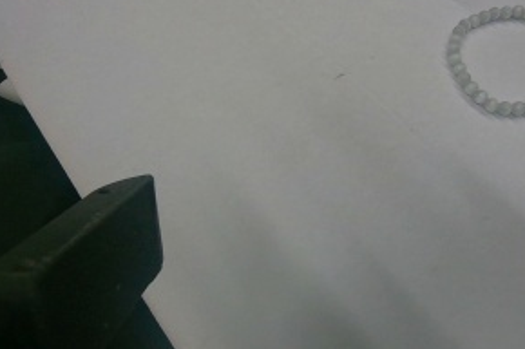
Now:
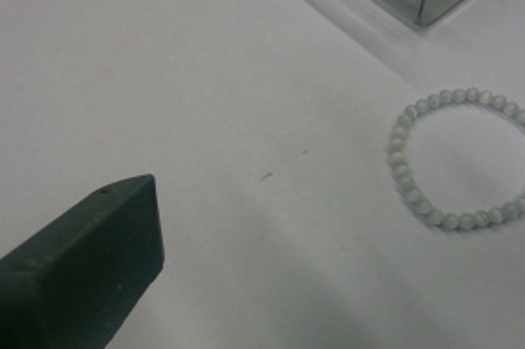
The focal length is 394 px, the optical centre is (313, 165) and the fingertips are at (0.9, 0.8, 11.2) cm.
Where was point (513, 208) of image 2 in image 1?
out of view
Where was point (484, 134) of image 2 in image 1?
out of view
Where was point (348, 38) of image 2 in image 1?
out of view
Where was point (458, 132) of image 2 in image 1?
[507, 42]
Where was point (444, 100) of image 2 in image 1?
[493, 16]
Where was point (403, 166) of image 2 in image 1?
[460, 65]
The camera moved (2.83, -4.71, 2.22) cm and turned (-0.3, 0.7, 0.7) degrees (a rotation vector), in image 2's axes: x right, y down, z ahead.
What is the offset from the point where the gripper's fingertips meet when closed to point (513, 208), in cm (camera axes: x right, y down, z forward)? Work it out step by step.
Match in image 1: out of view, so can't triangulate
Depth by eye ≈ 14.7 cm
Right of the camera = (x - centre x) * depth / focal length = (513 - 313) * 14.7 / 394 = 7.5 cm
Down from the camera = (y - centre y) * depth / focal length = (208 - 165) * 14.7 / 394 = 1.6 cm
From the fingertips = (right, down, depth) - fingertips = (7.5, 1.6, 14.7) - (0.9, 0.8, 11.2) = (6.6, 0.8, 3.5) cm
Would closing now pinch that exact spot? no
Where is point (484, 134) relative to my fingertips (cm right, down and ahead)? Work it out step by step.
Match in image 1: out of view, so can't triangulate
Depth by eye ≈ 16.3 cm
Right of the camera = (x - centre x) * depth / focal length = (484 - 313) * 16.3 / 394 = 7.1 cm
Down from the camera = (y - centre y) * depth / focal length = (134 - 165) * 16.3 / 394 = -1.3 cm
From the fingertips = (right, down, depth) - fingertips = (7.1, -1.3, 16.3) - (0.9, 0.8, 11.2) = (6.2, -2.1, 5.1) cm
Would closing now pinch that exact spot? no
